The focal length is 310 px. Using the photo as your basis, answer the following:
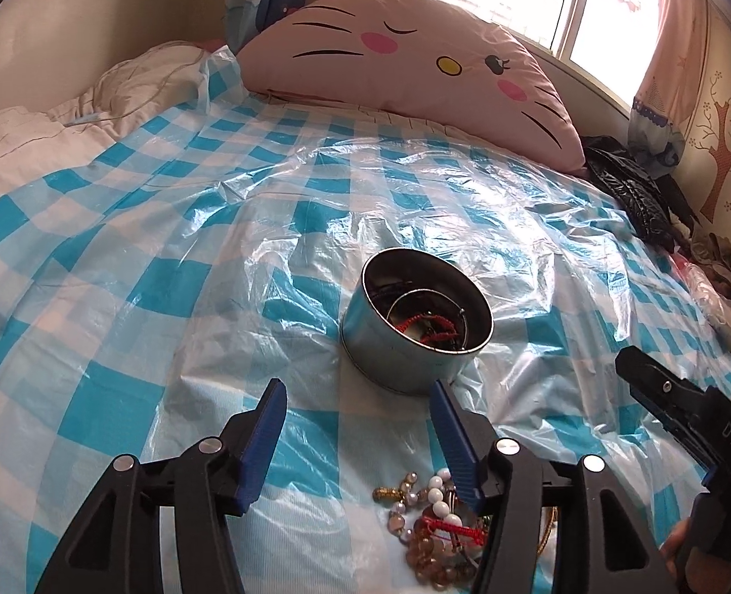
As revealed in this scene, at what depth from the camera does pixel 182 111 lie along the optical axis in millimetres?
409

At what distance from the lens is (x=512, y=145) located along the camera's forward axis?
0.749m

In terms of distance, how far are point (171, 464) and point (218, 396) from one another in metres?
0.085

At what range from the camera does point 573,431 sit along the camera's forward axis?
195 millimetres

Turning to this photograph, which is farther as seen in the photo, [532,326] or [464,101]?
[464,101]

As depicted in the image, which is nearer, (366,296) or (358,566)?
(358,566)

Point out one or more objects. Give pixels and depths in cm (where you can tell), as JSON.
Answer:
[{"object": "black bag", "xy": [631, 189]}, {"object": "bed", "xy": [14, 144]}, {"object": "crinkled blue-and-white checked plastic sheet", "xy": [166, 260], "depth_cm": 21.8}, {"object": "round metal tin", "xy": [383, 341], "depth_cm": 17.9}, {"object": "pink cat-face pillow", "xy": [409, 53], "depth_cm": 63.6}]

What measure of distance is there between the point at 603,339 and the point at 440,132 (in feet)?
2.160

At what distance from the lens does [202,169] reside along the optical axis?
0.355 m

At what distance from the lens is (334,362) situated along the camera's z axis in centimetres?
19.5

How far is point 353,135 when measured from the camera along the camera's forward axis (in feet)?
2.000

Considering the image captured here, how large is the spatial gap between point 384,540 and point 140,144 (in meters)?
0.510

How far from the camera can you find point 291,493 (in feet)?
0.387

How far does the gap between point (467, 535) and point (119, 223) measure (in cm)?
32.3

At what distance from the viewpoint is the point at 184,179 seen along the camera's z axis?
0.320m

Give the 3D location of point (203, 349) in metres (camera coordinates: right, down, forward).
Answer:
(-0.097, 0.031, 0.167)

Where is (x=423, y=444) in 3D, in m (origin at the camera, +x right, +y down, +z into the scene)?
(0.035, 0.088, 0.169)

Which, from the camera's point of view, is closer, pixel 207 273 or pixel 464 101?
pixel 207 273
